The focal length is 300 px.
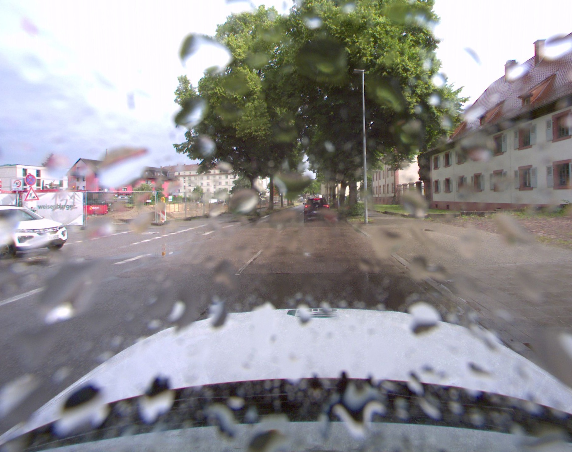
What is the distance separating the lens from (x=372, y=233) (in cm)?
1168

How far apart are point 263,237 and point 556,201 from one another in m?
18.9

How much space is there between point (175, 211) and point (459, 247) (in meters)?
16.0

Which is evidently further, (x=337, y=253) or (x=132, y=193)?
(x=132, y=193)

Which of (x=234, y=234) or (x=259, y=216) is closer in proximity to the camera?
(x=234, y=234)

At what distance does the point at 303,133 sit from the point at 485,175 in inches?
751

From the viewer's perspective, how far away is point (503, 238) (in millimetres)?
8731

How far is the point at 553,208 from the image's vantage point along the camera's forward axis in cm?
1544

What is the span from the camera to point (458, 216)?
647 inches

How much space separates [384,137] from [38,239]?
1897 cm

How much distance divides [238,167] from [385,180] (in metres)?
45.4

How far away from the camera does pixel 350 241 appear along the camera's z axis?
390 inches

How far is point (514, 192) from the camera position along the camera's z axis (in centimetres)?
2181

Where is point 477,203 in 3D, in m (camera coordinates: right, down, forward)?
(17.84, -2.04, 27.05)

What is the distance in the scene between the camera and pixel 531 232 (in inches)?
371

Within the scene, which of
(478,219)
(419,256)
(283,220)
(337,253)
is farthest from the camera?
(283,220)

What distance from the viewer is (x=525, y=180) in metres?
20.8

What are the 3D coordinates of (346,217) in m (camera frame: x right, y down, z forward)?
(4.25, -0.62, 21.01)

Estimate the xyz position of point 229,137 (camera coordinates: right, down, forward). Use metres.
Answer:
(-4.51, -7.08, 24.38)

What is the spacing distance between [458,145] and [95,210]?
3353 centimetres

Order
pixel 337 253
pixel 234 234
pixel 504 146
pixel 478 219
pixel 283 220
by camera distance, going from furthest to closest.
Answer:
pixel 504 146 > pixel 283 220 > pixel 478 219 > pixel 234 234 > pixel 337 253

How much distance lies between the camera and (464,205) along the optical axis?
29483 mm
